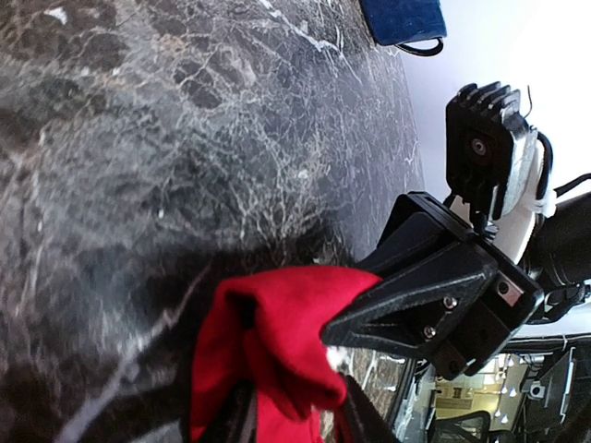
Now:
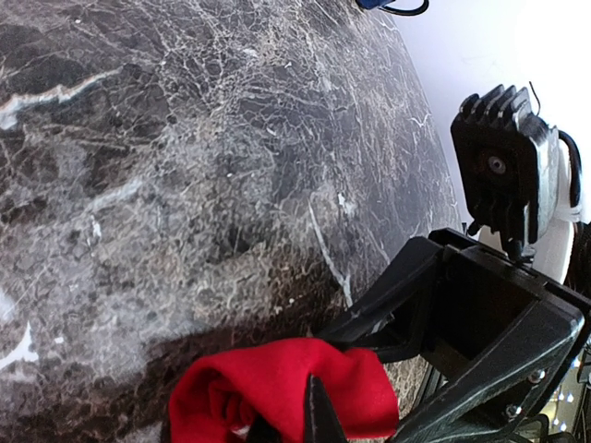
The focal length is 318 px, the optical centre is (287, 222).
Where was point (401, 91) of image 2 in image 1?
[399, 133]
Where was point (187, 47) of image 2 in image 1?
[258, 199]
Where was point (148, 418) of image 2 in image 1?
on the gripper
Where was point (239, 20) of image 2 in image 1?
[294, 133]
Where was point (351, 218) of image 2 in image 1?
hidden
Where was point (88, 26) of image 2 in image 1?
[171, 214]
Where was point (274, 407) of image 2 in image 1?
on the gripper
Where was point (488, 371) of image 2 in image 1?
on the gripper
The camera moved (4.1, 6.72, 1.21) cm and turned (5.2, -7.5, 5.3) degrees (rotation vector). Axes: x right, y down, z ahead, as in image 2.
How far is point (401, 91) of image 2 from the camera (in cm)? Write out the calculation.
Match in image 1: (399, 133)
Lens distortion: too large to triangulate
Estimated depth ≈ 35.1 cm
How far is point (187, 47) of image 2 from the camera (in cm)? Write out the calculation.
Match in image 1: (258, 199)
Lens distortion: too large to triangulate
Estimated depth ≈ 10.1 cm
